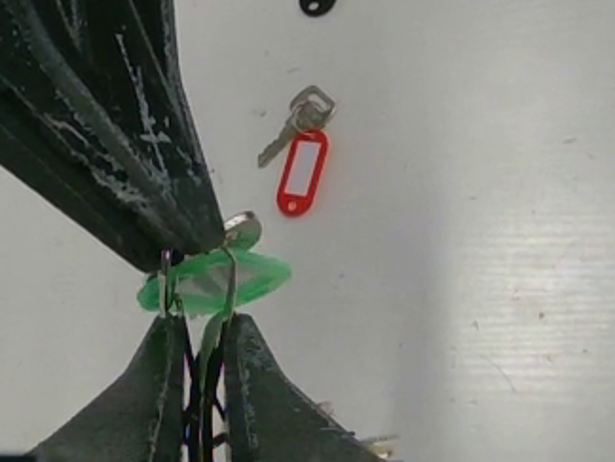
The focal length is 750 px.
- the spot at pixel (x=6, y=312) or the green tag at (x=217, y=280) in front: the green tag at (x=217, y=280)
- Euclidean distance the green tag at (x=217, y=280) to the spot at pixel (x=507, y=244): 26 cm
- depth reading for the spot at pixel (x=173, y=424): 9 cm
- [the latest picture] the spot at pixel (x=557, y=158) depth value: 37 cm
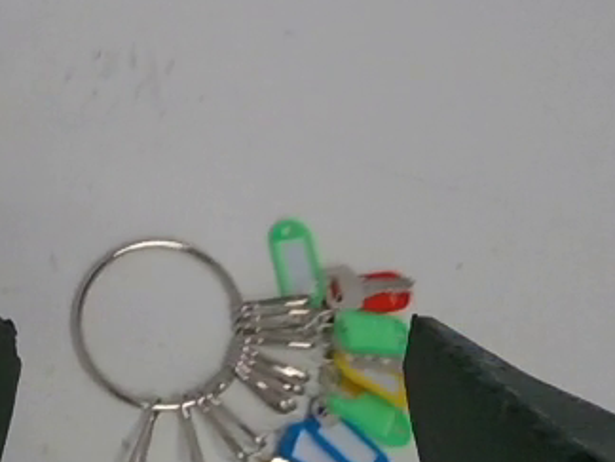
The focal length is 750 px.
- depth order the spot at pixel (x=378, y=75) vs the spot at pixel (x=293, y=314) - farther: the spot at pixel (x=378, y=75)
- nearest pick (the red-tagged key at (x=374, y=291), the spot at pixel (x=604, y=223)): the red-tagged key at (x=374, y=291)
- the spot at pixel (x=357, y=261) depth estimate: 40 cm
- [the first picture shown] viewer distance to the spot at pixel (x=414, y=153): 39 cm
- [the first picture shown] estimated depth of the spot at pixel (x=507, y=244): 36 cm
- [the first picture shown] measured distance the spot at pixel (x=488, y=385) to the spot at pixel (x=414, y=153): 12 cm
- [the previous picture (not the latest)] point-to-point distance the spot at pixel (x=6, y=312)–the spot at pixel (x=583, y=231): 33 cm
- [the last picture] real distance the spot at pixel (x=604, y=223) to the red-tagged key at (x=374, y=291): 17 cm
